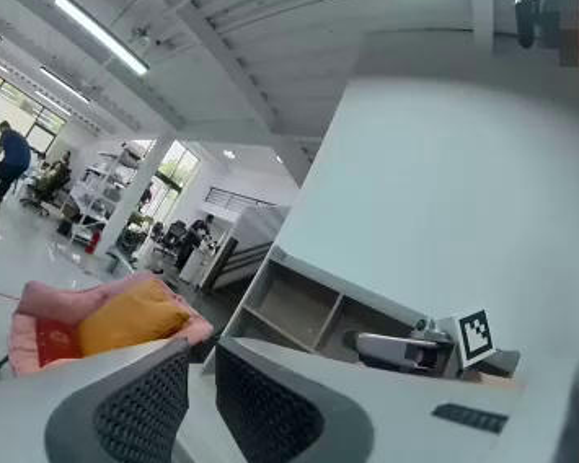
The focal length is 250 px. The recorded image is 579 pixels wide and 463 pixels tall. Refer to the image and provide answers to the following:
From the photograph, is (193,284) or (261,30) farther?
(193,284)

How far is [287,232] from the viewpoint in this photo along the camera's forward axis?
116.5 centimetres

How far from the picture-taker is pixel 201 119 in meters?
3.51

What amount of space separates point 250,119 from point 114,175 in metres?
2.85

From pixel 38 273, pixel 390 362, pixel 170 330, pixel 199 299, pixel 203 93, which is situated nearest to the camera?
pixel 390 362

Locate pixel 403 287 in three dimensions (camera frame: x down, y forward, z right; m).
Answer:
(0.190, 0.872, 0.397)

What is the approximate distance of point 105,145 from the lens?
14.058ft

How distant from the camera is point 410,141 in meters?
1.07

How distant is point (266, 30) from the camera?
5.511 feet

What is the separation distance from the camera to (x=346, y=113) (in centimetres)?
130.7

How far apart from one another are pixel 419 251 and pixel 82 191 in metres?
5.49

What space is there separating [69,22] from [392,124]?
4015 millimetres

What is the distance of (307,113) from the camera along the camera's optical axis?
2546mm

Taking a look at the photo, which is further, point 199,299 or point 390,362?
point 199,299

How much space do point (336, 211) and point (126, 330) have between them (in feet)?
3.41

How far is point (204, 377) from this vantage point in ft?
2.85

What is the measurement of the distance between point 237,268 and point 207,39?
4.28 m

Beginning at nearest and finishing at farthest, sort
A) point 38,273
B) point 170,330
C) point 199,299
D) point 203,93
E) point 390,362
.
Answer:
point 390,362 < point 170,330 < point 38,273 < point 203,93 < point 199,299

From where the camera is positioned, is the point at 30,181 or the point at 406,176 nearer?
the point at 406,176

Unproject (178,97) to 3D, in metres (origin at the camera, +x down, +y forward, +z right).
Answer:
(-2.006, 3.056, -1.508)

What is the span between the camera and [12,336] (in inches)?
21.16

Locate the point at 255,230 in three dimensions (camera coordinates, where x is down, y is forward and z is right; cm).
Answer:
(-1.4, 536.7, -72.7)

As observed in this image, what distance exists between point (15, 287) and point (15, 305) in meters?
0.30
